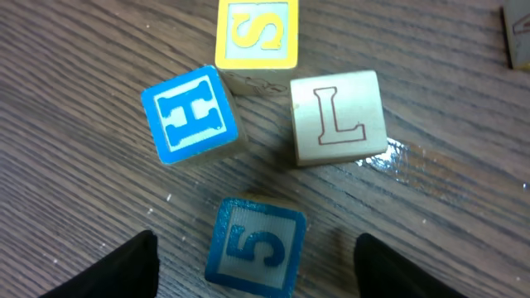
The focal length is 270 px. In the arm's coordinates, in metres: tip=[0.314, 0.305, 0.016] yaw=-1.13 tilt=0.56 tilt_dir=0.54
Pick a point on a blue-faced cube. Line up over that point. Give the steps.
Blue-faced cube: pixel (260, 228)
Spot straight below the gripper: (262, 246)
Gap right in the picture ≈ 0.000 m
Gap up in the picture ≈ 0.008 m
Picture right, in the arm's axes = (cos(yaw), sin(yaw)) = (cos(-1.13), sin(-1.13)) = (0.427, -0.904)
Picture up, in the arm's axes = (-sin(yaw), cos(yaw)) = (0.904, 0.427)
Move = gap right · picture right + gap up · picture up = 0.000 · (0.427, -0.904) + 0.008 · (0.904, 0.427) = (0.007, 0.003) m
Target = tip + move = (0.314, 0.305) + (0.007, 0.003) = (0.321, 0.308) m
Distance to move = √(0.007² + 0.003²) = 0.008 m
Lined up to begin with (within 0.02 m)? 0.008 < 0.02, so yes
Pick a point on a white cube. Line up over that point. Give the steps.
White cube: pixel (337, 108)
Spot straight below the gripper: (262, 246)
Gap right in the picture ≈ 0.026 m
Gap up in the picture ≈ 0.048 m
Picture right, in the arm's axes = (cos(yaw), sin(yaw)) = (cos(-1.13), sin(-1.13)) = (0.427, -0.904)
Picture up, in the arm's axes = (-sin(yaw), cos(yaw)) = (0.904, 0.427)
Move = gap right · picture right + gap up · picture up = 0.026 · (0.427, -0.904) + 0.048 · (0.904, 0.427) = (0.054, -0.003) m
Target = tip + move = (0.314, 0.305) + (0.054, -0.003) = (0.368, 0.302) m
Distance to move = √(0.054² + (-0.003)²) = 0.054 m
Lined up to begin with (within 0.02 m)? 0.054 ≥ 0.02, so no
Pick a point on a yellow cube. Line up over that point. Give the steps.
Yellow cube: pixel (257, 46)
Spot straight below the gripper: (262, 246)
Gap right in the picture ≈ -0.002 m
Gap up in the picture ≈ 0.072 m
Picture right, in the arm's axes = (cos(yaw), sin(yaw)) = (cos(-1.13), sin(-1.13)) = (0.427, -0.904)
Picture up, in the arm's axes = (-sin(yaw), cos(yaw)) = (0.904, 0.427)
Move = gap right · picture right + gap up · picture up = -0.002 · (0.427, -0.904) + 0.072 · (0.904, 0.427) = (0.064, 0.033) m
Target = tip + move = (0.314, 0.305) + (0.064, 0.033) = (0.378, 0.338) m
Distance to move = √(0.064² + 0.033²) = 0.072 m
Lined up to begin with (within 0.02 m)? 0.072 ≥ 0.02, so no
